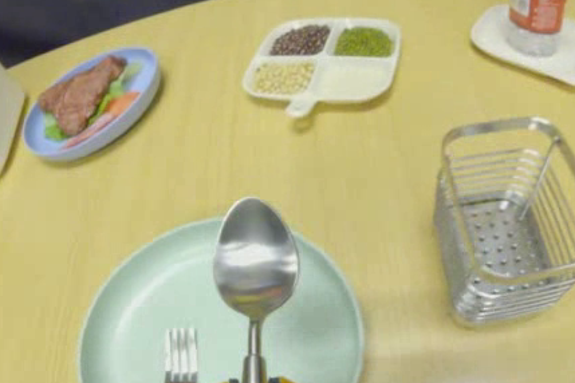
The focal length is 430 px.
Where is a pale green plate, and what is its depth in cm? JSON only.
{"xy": [156, 297], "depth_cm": 30.1}
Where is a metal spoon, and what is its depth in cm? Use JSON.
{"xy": [256, 264], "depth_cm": 16.1}
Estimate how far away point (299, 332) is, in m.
0.26
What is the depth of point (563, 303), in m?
0.23
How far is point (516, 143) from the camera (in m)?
0.32
